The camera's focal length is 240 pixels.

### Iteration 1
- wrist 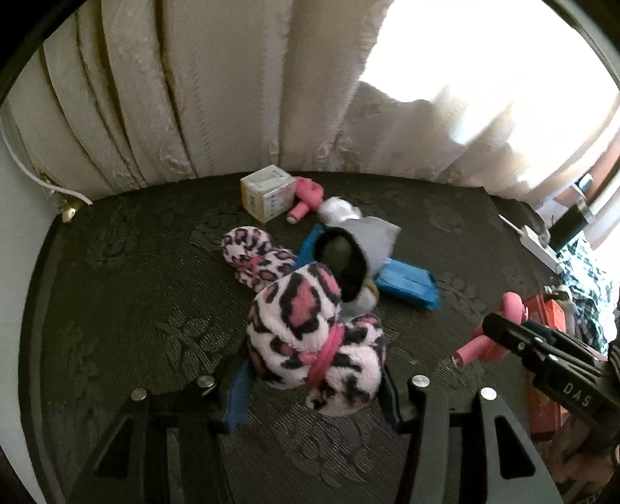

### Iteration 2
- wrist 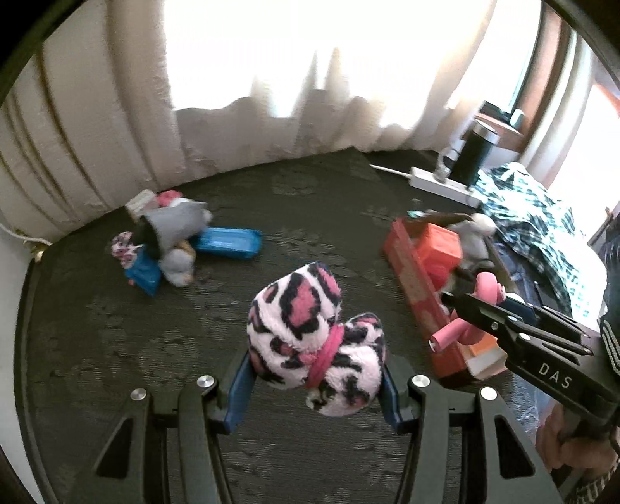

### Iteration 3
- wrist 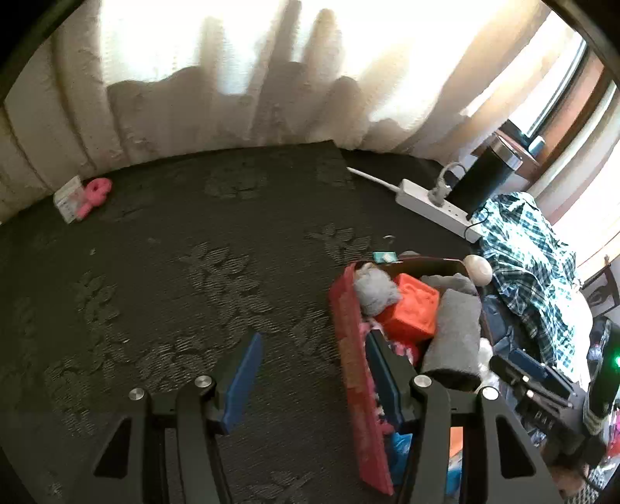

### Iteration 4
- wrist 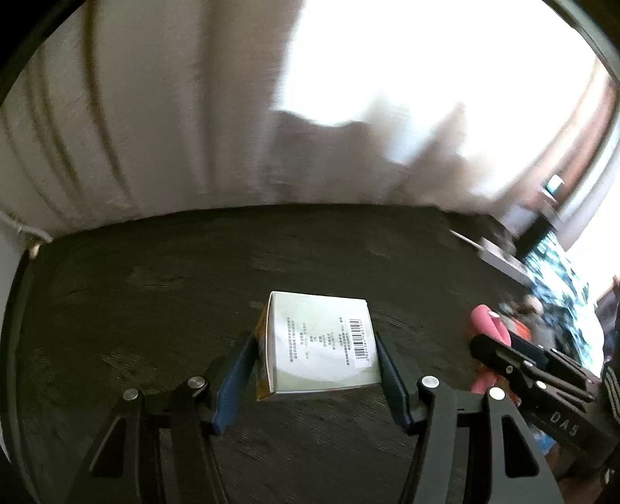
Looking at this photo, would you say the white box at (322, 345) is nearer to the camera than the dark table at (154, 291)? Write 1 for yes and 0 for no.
1
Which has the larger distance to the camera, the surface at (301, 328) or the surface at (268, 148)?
the surface at (268, 148)
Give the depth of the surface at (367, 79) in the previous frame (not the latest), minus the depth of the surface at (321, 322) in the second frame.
7.0 inches
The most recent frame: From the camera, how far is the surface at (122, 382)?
~6.6 inches
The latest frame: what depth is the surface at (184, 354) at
~8.2 inches
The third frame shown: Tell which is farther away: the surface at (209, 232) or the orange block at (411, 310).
the surface at (209, 232)
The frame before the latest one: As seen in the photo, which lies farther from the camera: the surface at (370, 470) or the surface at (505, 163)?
the surface at (505, 163)
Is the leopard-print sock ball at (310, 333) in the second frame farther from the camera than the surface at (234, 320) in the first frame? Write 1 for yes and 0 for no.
0
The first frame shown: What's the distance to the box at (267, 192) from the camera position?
~9.6 inches
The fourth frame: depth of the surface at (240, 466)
~6.2 inches
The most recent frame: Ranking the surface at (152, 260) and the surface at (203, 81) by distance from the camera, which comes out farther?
the surface at (152, 260)
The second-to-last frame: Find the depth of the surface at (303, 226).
~11.6 inches
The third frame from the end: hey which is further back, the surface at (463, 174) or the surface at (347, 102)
the surface at (463, 174)
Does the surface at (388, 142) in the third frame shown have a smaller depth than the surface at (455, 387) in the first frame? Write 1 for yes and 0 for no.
0
